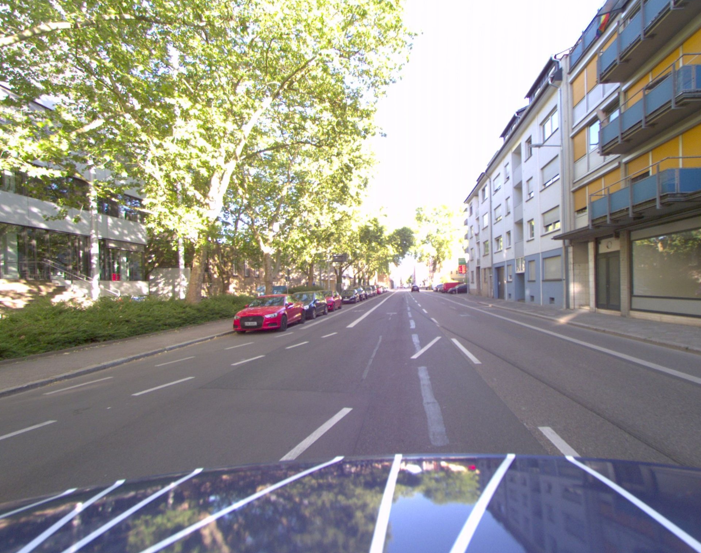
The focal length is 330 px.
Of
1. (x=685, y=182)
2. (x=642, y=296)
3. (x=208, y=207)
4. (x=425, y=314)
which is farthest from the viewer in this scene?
(x=425, y=314)

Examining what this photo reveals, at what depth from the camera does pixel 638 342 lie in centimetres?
790

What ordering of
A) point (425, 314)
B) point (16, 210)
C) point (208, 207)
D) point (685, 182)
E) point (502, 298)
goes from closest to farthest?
point (685, 182) < point (208, 207) < point (425, 314) < point (16, 210) < point (502, 298)

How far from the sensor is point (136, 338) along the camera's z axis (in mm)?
11955

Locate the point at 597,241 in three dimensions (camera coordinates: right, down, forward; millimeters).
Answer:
(11148, -1574, 13437)

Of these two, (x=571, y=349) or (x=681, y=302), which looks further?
(x=681, y=302)

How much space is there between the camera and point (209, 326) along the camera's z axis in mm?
15731

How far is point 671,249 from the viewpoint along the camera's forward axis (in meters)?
11.0

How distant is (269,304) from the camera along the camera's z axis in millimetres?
14945

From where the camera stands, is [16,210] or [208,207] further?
[16,210]

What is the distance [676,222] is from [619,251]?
3000mm

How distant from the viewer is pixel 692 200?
25.0ft

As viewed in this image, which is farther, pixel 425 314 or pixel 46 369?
pixel 425 314

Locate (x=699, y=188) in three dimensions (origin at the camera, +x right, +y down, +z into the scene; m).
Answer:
(9.47, -2.39, 7.74)

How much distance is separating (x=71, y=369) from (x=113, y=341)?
2982 millimetres

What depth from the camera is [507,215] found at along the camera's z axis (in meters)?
26.3

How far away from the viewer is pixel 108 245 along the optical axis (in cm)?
2744

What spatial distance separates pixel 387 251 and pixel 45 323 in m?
55.1

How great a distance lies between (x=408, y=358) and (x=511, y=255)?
2151 centimetres

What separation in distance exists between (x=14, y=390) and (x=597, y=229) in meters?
16.5

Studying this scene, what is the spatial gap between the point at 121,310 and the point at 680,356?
1679 cm

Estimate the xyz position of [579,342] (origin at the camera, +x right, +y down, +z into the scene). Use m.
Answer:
(6.50, 1.87, 8.42)

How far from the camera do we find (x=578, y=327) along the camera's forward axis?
36.1 feet
